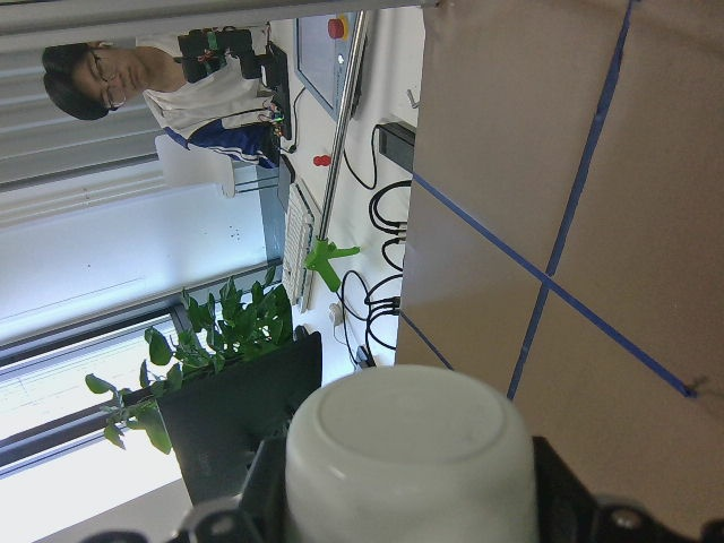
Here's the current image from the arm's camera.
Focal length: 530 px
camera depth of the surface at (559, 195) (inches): 18.5
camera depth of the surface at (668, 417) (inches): 17.2
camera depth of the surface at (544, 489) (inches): 5.1
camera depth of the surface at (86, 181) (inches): 125.6
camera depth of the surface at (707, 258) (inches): 14.5
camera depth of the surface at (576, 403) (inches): 20.9
